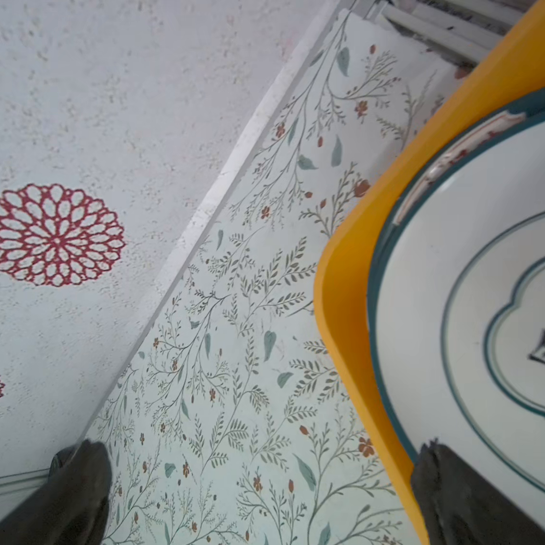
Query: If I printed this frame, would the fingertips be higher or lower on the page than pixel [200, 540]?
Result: higher
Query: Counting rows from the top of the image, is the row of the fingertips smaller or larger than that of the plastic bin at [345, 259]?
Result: larger
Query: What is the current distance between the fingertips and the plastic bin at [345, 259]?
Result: 15cm
